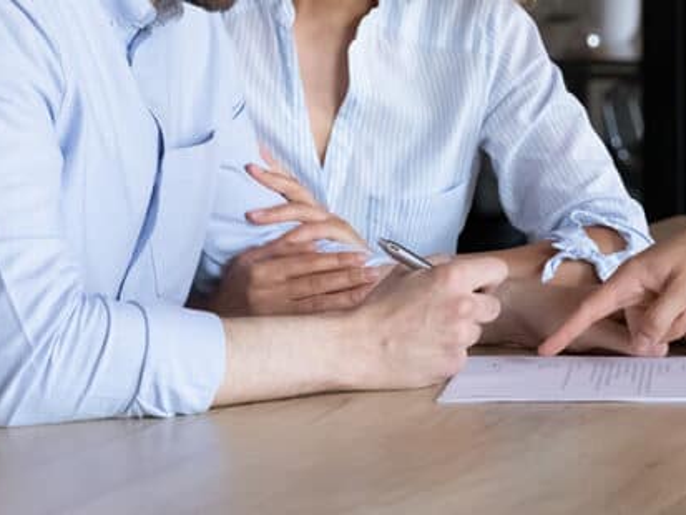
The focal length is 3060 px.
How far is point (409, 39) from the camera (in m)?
3.035
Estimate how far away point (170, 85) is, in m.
2.474
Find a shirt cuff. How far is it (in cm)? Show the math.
Pixel: (180, 362)
Edges: (166, 416), (191, 309)
Size in pixels = sqrt((191 - 166)**2 + (416 - 309)**2) = 110 px
Physical size ~ 7.6 cm
Depth = focal length * physical size / size in pixels = 3060 * 7.6 / 110 = 211.4 cm
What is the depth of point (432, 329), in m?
2.271
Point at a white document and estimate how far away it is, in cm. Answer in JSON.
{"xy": [641, 381], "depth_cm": 226.2}
